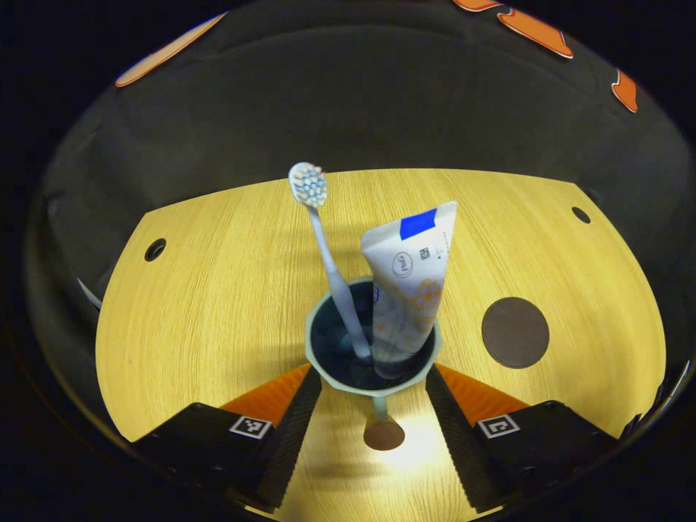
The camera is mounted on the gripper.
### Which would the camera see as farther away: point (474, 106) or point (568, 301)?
point (474, 106)

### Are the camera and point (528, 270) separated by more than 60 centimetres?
no

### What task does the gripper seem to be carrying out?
Gripping or moving a cup

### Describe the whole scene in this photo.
A fisheye view looks down on a light wood-grain surface, with a dark backdrop behind it. A two-fingered gripper with orange and black parts and square printed markers reaches in from the bottom, around a cup with a handle. The cup holds a toothbrush and a white tube with a blue patch, and a dark brown disc lies to its right.

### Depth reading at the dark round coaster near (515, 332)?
20.9 centimetres

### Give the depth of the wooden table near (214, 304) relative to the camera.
27.3 centimetres

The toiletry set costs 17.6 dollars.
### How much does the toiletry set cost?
17.6 dollars

